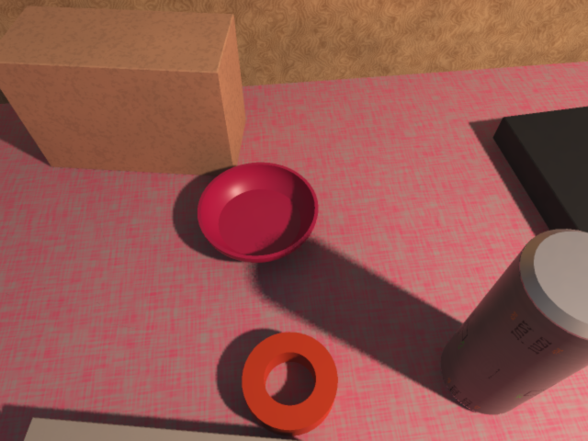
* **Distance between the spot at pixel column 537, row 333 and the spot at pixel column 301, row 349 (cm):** 14.1 centimeters
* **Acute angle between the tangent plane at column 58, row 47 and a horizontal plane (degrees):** 0 degrees
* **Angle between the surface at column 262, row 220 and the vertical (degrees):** 90 degrees
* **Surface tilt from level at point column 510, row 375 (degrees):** 90 degrees
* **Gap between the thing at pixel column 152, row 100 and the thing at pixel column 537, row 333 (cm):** 21.6 centimeters
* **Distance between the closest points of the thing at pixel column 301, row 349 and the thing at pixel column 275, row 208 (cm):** 5.4 centimeters
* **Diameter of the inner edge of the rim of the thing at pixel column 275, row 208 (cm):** 8.7 centimeters
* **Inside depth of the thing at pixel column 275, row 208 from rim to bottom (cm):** 1.9 centimeters
